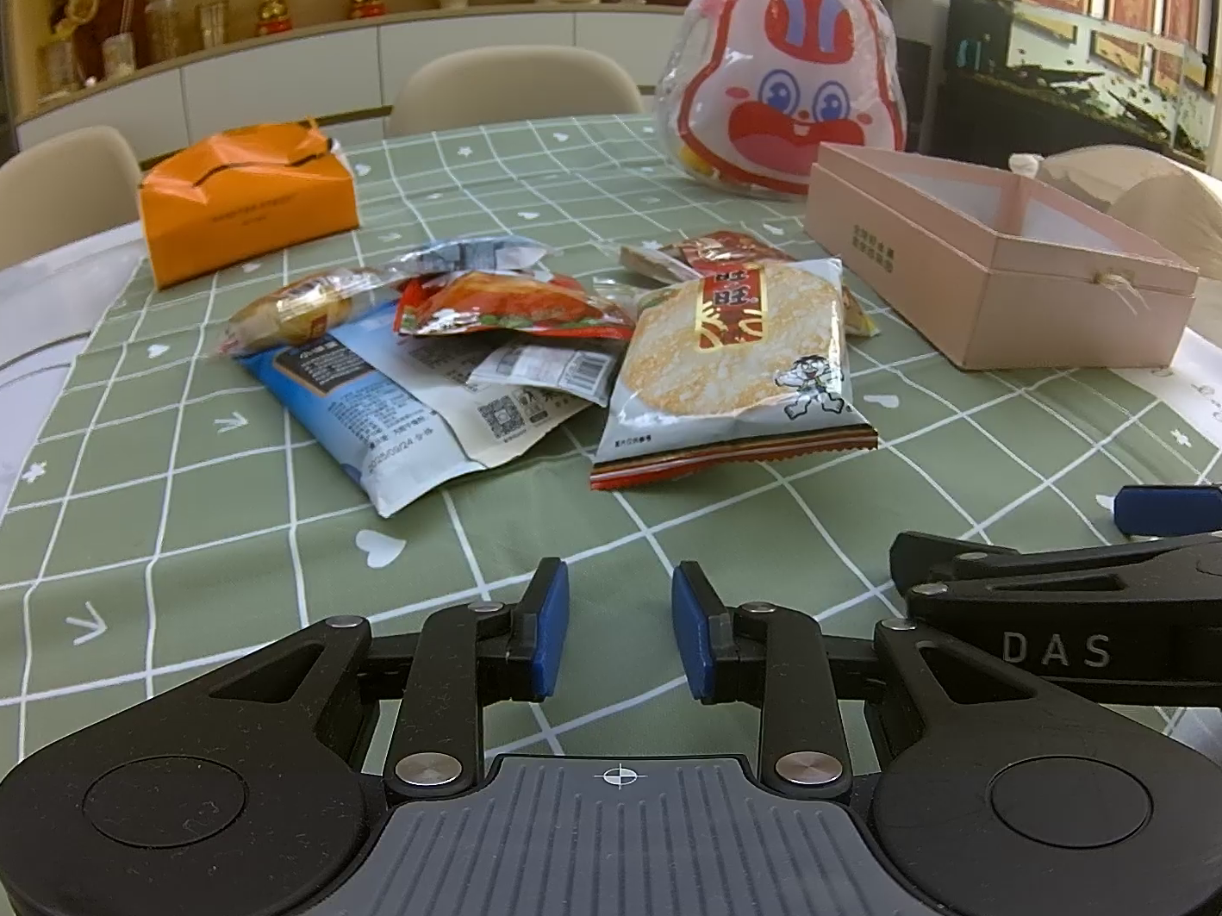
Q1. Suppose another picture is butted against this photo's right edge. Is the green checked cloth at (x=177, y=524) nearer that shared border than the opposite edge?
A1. no

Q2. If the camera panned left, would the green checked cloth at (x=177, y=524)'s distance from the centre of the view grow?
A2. no

